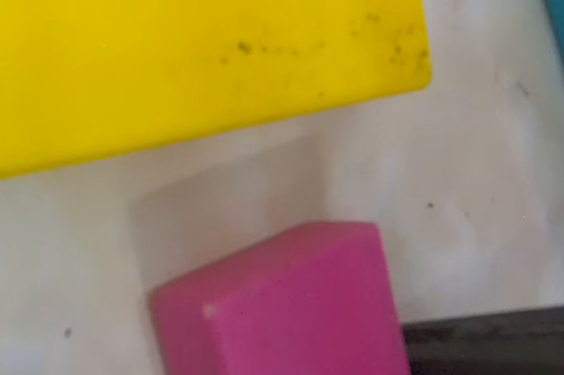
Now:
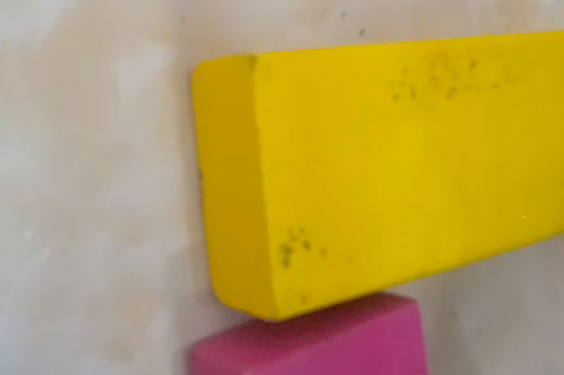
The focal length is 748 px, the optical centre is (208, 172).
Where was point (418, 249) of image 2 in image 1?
out of view
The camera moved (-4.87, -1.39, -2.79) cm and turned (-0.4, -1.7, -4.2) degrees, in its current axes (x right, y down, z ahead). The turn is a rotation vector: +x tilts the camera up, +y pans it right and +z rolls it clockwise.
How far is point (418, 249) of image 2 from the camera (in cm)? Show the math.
Match in image 1: out of view, so can't triangulate
Depth by eye ≈ 9.6 cm
